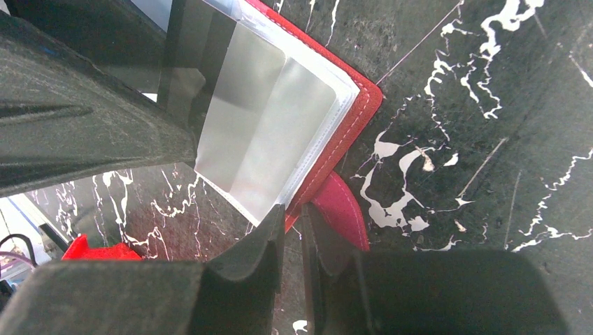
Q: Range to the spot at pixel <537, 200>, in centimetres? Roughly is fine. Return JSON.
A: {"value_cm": 10}
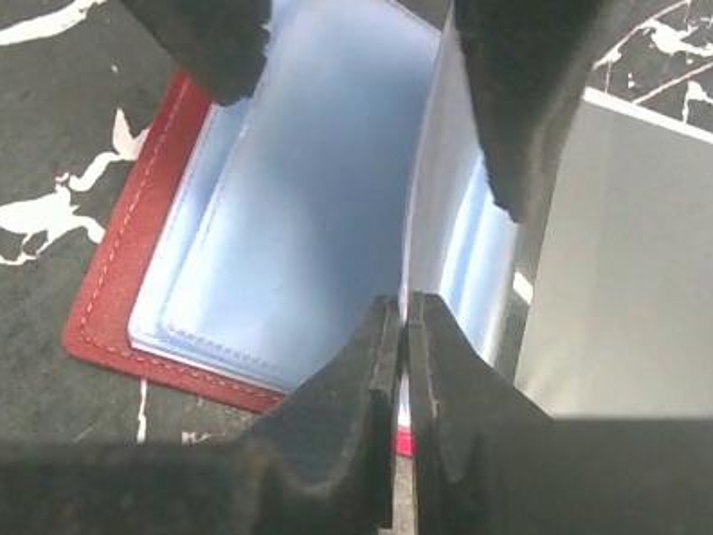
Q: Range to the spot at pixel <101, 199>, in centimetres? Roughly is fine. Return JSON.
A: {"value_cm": 18}
